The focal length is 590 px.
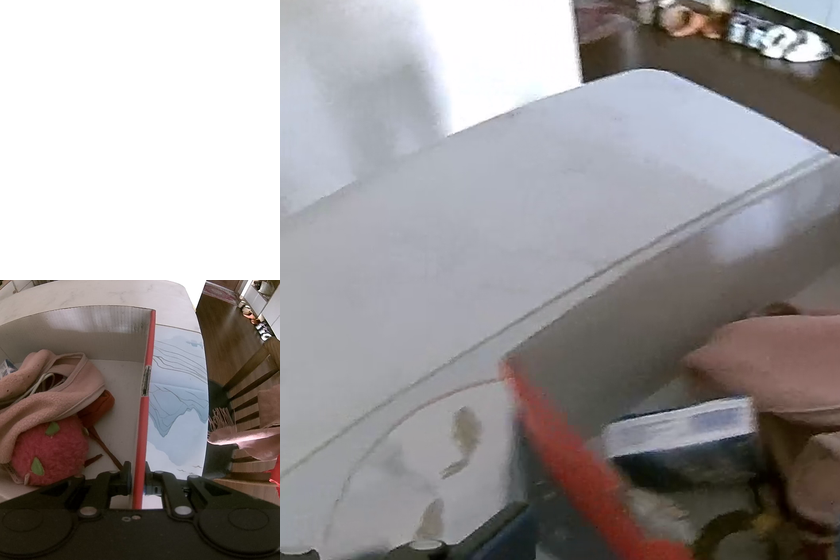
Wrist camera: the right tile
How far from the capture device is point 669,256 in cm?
30.9

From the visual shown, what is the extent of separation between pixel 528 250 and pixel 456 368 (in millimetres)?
122

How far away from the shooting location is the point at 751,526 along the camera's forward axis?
263 millimetres

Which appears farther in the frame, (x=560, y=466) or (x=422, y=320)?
(x=422, y=320)

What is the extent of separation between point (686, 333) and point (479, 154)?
34.7 cm

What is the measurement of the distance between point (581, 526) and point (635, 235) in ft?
0.812

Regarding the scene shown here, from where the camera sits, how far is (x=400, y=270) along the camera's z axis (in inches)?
19.96

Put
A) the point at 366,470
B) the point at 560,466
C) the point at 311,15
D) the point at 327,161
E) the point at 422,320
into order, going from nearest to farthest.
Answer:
the point at 560,466, the point at 366,470, the point at 422,320, the point at 311,15, the point at 327,161

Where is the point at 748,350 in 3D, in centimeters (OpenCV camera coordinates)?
(9.9, 3.7, 30.3)

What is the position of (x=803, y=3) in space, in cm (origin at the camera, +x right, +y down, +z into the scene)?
(92.1, -117.4, 211.0)

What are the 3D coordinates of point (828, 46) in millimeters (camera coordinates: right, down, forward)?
(1059, -1020, 2184)

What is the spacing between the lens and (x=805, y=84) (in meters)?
2.132

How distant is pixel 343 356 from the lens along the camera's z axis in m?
0.450

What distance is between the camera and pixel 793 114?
1982 mm

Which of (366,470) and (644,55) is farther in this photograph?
(644,55)

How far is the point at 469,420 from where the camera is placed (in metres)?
0.386

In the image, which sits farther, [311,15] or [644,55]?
[644,55]

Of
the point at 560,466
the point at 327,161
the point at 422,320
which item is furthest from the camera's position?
the point at 327,161

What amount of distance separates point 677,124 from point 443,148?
24.9 cm

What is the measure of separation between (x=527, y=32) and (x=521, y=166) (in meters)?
0.921

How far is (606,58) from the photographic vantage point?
2.507 metres

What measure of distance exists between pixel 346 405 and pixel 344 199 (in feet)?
0.876

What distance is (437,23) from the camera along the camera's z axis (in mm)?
1227
